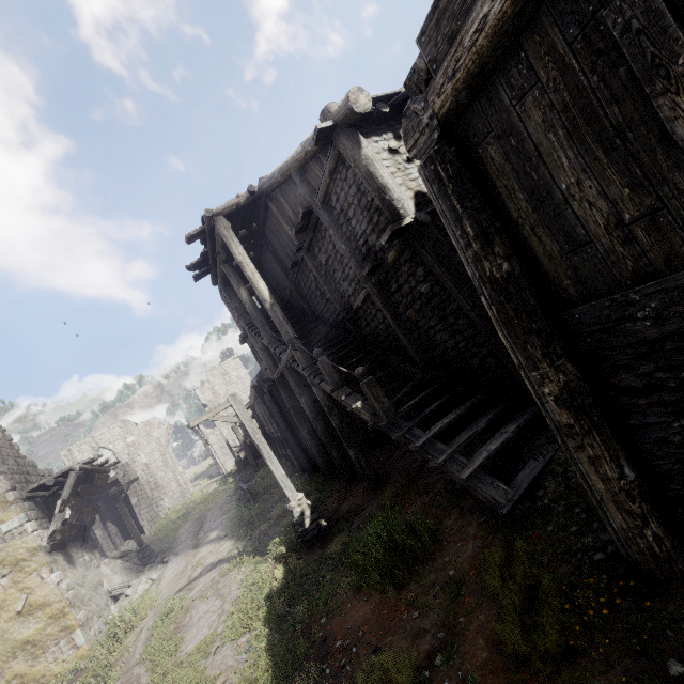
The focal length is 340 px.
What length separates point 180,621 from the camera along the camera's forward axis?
973 centimetres

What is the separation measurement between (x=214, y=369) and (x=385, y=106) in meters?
36.8

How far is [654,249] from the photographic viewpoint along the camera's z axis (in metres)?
2.39

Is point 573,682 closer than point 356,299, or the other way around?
point 573,682

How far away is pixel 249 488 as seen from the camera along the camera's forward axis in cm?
2256

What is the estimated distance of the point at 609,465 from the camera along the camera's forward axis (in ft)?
10.3

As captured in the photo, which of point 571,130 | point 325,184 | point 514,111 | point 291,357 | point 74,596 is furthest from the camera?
point 74,596

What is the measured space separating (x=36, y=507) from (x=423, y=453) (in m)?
16.2

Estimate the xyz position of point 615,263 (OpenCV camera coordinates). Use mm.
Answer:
(2099, -604, 2629)

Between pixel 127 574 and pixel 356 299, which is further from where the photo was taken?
pixel 127 574

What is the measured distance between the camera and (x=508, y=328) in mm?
3359

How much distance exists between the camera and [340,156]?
829cm

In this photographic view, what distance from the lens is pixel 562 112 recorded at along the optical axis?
2.50 metres

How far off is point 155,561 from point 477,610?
2022 centimetres

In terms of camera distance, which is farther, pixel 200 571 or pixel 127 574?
pixel 127 574

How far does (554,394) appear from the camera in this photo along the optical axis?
10.7ft

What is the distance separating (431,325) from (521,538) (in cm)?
469

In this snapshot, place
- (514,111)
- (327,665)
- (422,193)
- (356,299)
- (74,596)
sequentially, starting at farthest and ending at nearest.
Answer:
(74,596)
(356,299)
(422,193)
(327,665)
(514,111)

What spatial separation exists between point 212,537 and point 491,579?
16109 mm

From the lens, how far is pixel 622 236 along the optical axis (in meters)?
2.52

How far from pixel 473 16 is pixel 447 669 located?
6289mm

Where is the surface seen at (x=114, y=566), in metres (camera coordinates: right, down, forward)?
(-11.16, 11.06, 16.81)

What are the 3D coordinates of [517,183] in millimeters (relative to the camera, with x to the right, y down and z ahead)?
(1542, -1392, 3000)
